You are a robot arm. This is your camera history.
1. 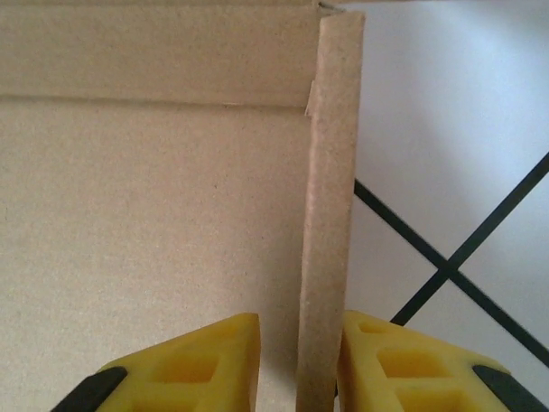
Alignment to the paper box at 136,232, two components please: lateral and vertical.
49 mm left, 14 mm up
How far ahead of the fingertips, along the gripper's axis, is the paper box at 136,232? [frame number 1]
26 mm
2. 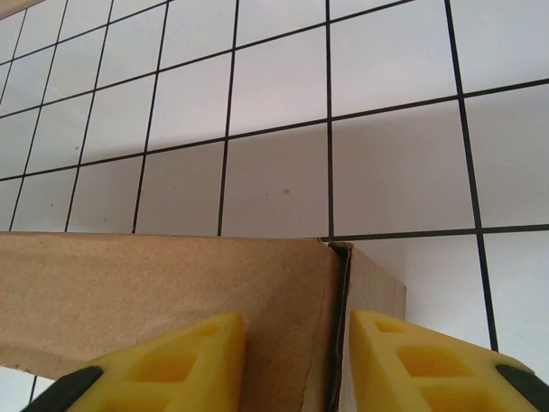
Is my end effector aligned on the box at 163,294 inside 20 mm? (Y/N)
N
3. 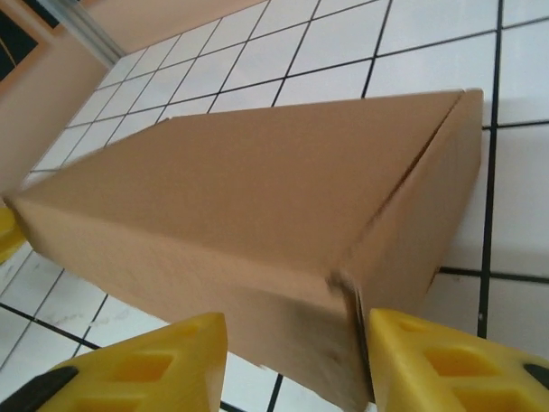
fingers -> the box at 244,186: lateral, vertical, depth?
22 mm left, 8 mm up, 74 mm forward
